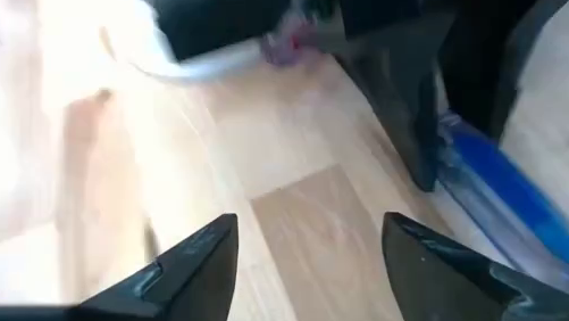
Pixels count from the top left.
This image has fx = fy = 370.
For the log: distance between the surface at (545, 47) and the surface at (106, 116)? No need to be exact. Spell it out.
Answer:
two hundred thirty-one millimetres
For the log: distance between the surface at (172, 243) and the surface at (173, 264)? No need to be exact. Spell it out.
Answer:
ninety-three millimetres
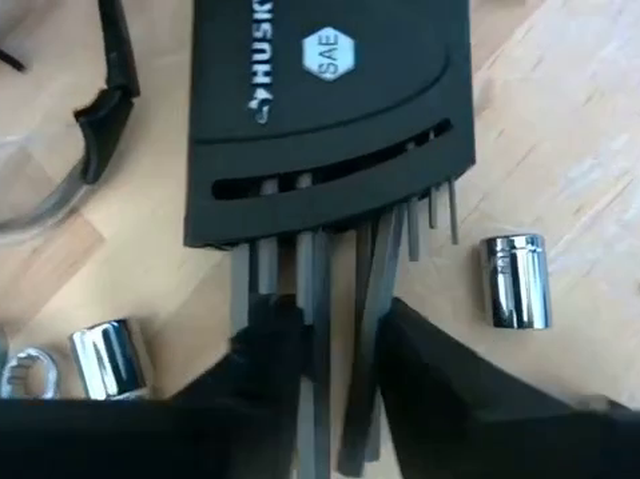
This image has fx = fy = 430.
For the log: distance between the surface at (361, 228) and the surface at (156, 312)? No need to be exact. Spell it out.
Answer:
fifty-six millimetres
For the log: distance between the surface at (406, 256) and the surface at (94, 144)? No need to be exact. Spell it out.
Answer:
eighty millimetres
